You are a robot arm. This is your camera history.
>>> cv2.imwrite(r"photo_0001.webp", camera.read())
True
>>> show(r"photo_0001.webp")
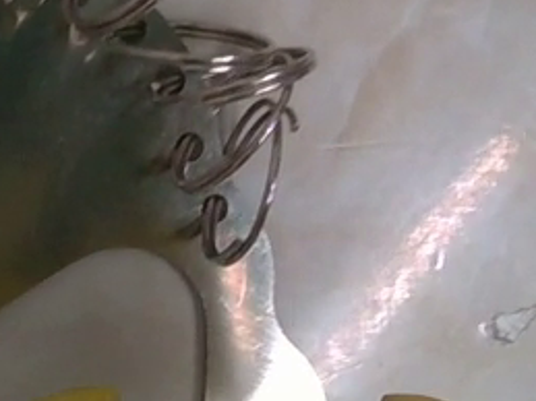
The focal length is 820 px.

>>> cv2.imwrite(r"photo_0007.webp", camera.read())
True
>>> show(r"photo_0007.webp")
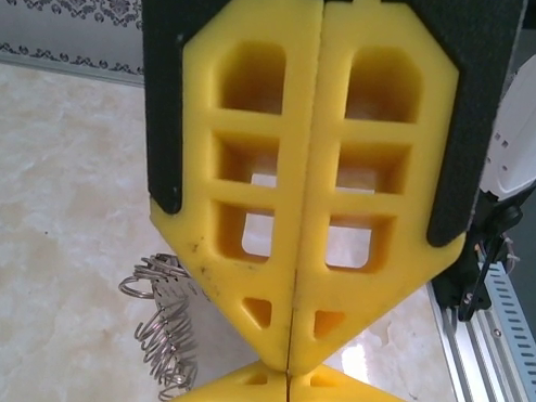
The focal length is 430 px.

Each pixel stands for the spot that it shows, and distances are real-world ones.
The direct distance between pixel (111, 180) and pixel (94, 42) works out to 29 cm.
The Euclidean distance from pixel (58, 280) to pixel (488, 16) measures 46 cm.
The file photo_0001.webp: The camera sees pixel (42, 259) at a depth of 11 cm.
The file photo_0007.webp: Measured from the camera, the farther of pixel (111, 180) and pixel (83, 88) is pixel (83, 88).
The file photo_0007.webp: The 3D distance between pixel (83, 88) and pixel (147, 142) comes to 62 cm.
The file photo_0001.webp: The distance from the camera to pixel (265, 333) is 13 cm.
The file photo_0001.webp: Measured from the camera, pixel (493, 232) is 14 cm away.
